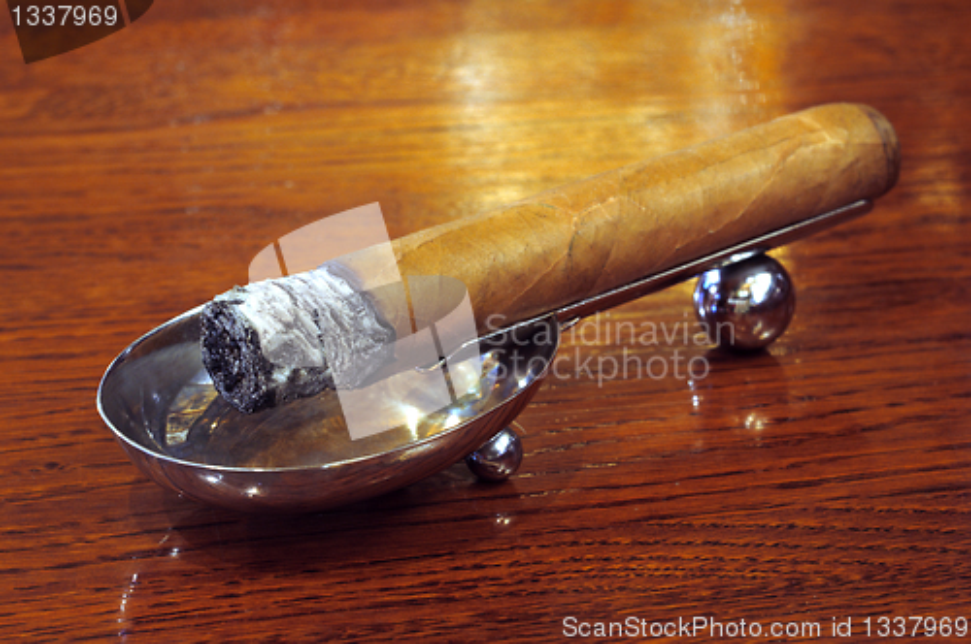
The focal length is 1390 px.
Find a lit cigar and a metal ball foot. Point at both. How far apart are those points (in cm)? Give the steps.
Lit cigar: at (546, 251), depth ≈ 21.0 cm
Metal ball foot: at (746, 303), depth ≈ 22.9 cm
Offset in the image plane ≈ 3.5 cm
Depth offset = 22.9 - 21.0 = 1.9 cm
Total distance = √(offset in the image plane² + depth offset²) = √(3.5² + 1.9²) = 4.0 cm
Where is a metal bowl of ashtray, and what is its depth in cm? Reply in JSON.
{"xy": [307, 429], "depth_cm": 20.2}
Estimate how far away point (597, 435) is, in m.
0.21
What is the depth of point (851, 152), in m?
0.23
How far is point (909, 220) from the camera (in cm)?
27.1
